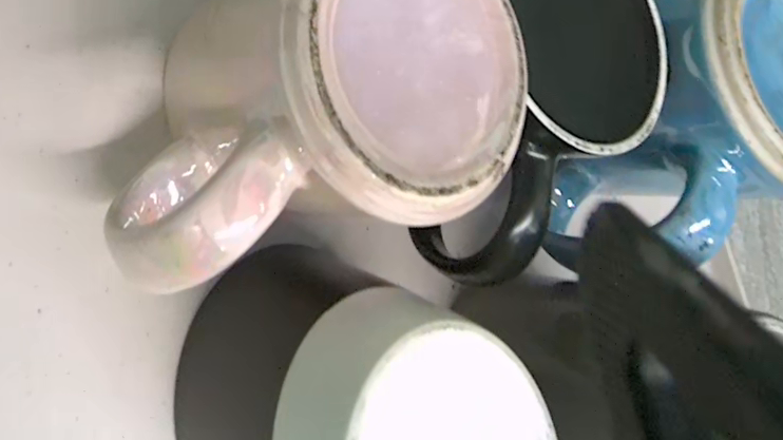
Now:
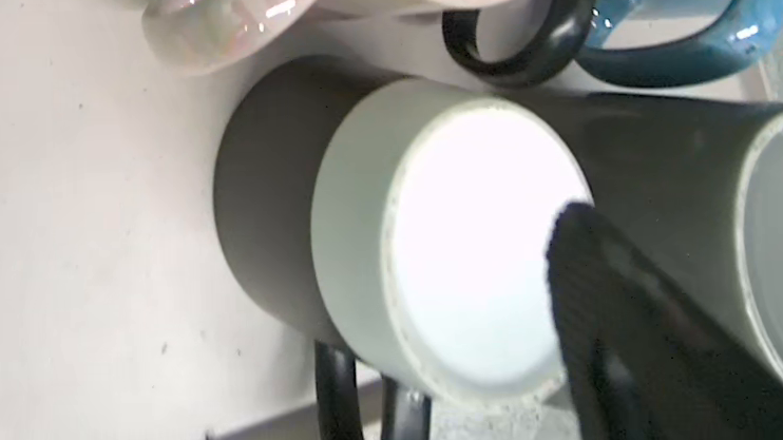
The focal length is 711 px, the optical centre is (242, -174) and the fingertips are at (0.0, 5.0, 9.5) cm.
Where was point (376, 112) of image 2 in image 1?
[337, 331]
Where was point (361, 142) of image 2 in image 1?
[322, 366]
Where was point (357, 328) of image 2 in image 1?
out of view
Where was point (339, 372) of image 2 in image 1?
out of view
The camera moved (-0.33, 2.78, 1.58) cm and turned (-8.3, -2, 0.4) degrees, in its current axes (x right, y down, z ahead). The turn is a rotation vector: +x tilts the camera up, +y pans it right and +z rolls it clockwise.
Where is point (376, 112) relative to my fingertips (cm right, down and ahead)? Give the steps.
Match in image 1: (337, 331)
Lens distortion: small, but non-square pixels can throw off triangulation
Estimated depth: about 20.4 cm
Right of the camera: about 3.8 cm
Down from the camera: about 7.7 cm
Offset = (right, down, depth) - fingertips = (3.8, 7.7, 20.4) - (0.0, 5.0, 9.5) = (3.8, 2.7, 10.9) cm
If I closed now, would that point be between the fingertips? no
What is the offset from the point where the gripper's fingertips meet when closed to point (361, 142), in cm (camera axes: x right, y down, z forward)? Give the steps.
Match in image 1: (322, 366)
Lens distortion: small, but non-square pixels can throw off triangulation
Estimated depth: about 19.8 cm
Right of the camera: about 3.3 cm
Down from the camera: about 8.2 cm
Offset = (right, down, depth) - fingertips = (3.3, 8.2, 19.8) - (0.0, 5.0, 9.5) = (3.3, 3.2, 10.3) cm
If I closed now, would that point be between the fingertips? no
